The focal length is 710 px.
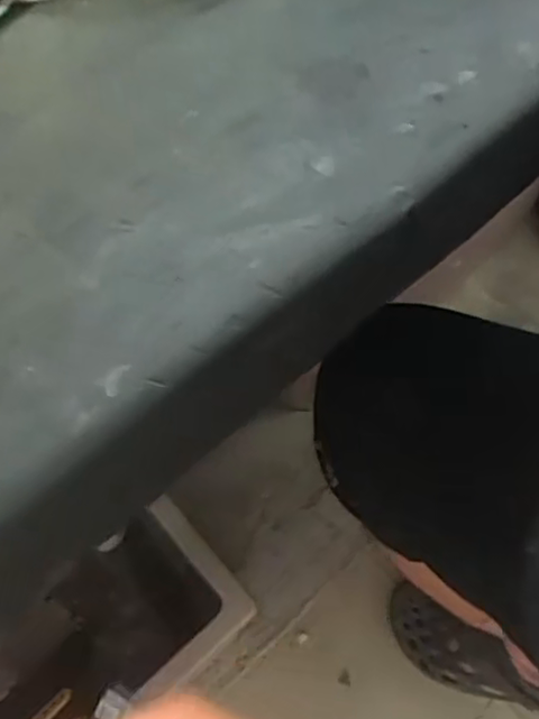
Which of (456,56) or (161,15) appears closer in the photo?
(456,56)

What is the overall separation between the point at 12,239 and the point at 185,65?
0.12m

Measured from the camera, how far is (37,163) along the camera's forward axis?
338 millimetres

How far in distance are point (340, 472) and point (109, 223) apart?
0.32 m

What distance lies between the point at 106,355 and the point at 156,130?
0.12 metres

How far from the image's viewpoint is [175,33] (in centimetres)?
36.9

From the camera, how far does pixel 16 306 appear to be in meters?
0.30

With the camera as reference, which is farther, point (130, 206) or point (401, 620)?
point (401, 620)

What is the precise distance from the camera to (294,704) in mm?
889

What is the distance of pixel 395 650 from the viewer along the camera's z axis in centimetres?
90.7

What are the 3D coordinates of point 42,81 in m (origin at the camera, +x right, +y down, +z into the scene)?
(-0.116, -0.143, 0.365)

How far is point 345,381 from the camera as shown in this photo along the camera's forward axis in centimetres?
56.1

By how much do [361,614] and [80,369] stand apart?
0.75m

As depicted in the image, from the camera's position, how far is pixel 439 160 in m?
0.31

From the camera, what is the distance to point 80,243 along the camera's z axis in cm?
30.9

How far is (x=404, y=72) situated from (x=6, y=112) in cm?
19.8

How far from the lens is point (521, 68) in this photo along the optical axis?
0.33m

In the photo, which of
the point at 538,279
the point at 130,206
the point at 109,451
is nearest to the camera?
the point at 109,451

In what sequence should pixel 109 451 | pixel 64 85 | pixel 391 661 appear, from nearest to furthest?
1. pixel 109 451
2. pixel 64 85
3. pixel 391 661

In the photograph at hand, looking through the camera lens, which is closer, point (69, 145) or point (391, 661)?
point (69, 145)

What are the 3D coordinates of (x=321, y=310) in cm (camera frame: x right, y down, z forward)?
(2.3, -2.2, 31.0)

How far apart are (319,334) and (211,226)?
0.223 feet

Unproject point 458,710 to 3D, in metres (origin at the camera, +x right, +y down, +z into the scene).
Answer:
(0.227, 0.420, 0.865)
